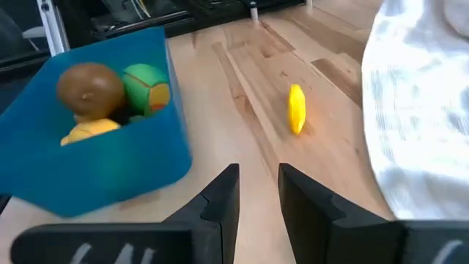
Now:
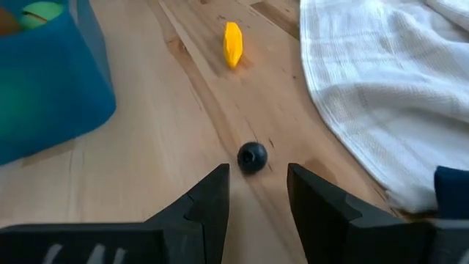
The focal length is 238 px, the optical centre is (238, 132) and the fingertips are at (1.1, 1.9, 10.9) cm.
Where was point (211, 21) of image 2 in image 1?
[274, 78]
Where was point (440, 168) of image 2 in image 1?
out of view
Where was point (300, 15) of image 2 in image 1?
[362, 78]
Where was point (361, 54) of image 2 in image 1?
[429, 131]
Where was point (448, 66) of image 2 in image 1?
out of view
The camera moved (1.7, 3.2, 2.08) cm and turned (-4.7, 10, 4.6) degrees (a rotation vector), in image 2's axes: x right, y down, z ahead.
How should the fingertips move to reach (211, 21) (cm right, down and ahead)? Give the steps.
Same point in image 1: (274, 78)
Lens distortion: small
Without the rotation = (274, 78) rotated by (4.7, -10, -4.6) degrees = (227, 57)
Parallax in y = 57 - 21 = 36 px
Pixels from centre = 57 - 132 = -75 px
Depth = (focal length × move down - pixels from centre × move ahead) / parallax = (238 × 3.2 - (-75) × 2.08) / 36 = (761.6 - (-156)) / 36 = 917.6 / 36 = 25.5 cm
Right of the camera = (x - centre x) × depth / focal length = (211 - 238) × 25.5 / 238 = -2.9 cm
Down from the camera = (y - centre y) × depth / focal length = (21 - 132) × 25.5 / 238 = -11.9 cm
Offset = (right, down, depth) - fingertips = (-2.9, -11.9, 25.5) - (1.1, 1.9, 10.9) = (-4.0, -13.8, 14.6) cm
Would closing now pinch that exact spot? no
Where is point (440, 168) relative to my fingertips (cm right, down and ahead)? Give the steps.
Same point in image 1: out of view, so can't triangulate
Depth ≈ 9.5 cm
Right of the camera = (x - centre x) × depth / focal length = (440 - 238) × 9.5 / 238 = 8.1 cm
Down from the camera = (y - centre y) × depth / focal length = (168 - 132) × 9.5 / 238 = 1.4 cm
Offset = (right, down, depth) - fingertips = (8.1, 1.4, 9.5) - (1.1, 1.9, 10.9) = (7.0, -0.5, -1.4) cm
Would closing now pinch that exact spot? no
